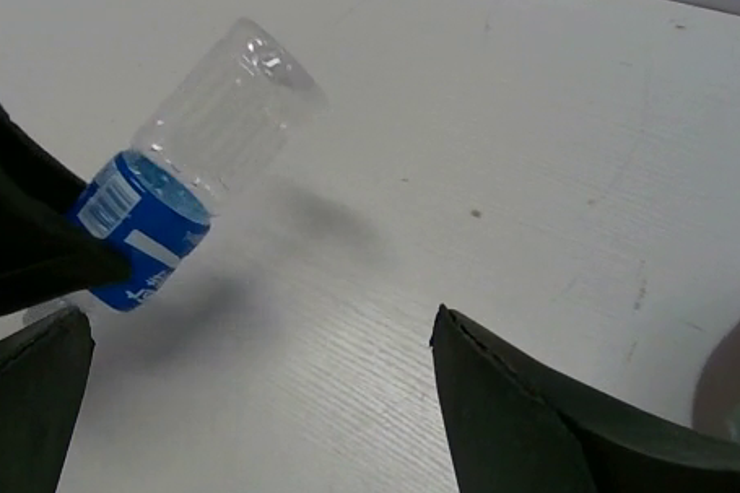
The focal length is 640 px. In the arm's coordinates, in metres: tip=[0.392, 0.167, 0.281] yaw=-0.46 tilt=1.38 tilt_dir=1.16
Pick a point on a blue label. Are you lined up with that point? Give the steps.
Blue label: at (127, 209)
Going straight down, the gripper lands at: (378, 481)
Gap right in the picture ≈ -0.106 m
Gap up in the picture ≈ 0.114 m
Picture right, in the arm's axes = (cos(yaw), sin(yaw)) = (cos(-0.46), sin(-0.46)) = (0.896, -0.444)
Picture up, in the arm's axes = (-sin(yaw), cos(yaw)) = (0.444, 0.896)
Move = gap right × picture right + gap up × picture up = -0.106 × (0.896, -0.444) + 0.114 × (0.444, 0.896) = (-0.044, 0.149) m
Target = tip + move = (0.392, 0.167) + (-0.044, 0.149) = (0.348, 0.316) m
Distance to move = √((-0.044)² + 0.149²) = 0.155 m
Lined up (within 0.02 m)? 0.155 ≥ 0.02, so no
